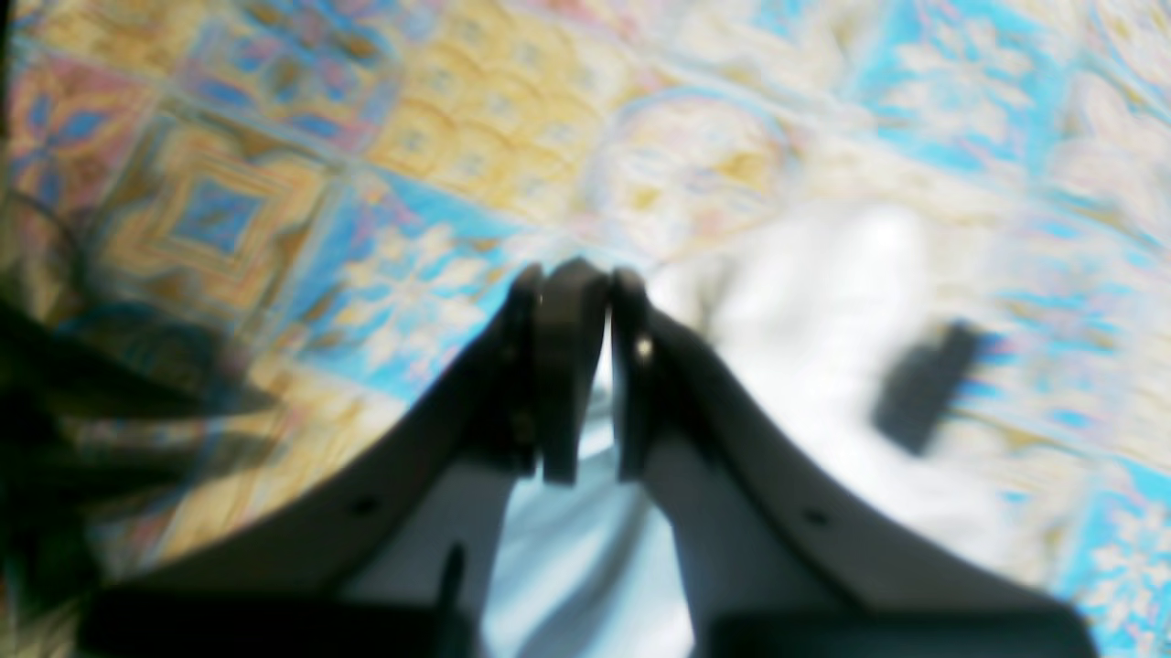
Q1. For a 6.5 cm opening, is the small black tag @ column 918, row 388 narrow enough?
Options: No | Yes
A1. Yes

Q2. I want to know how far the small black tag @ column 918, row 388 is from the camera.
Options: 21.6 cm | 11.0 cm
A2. 21.6 cm

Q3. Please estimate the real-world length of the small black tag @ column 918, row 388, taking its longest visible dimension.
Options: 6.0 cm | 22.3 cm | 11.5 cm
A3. 6.0 cm

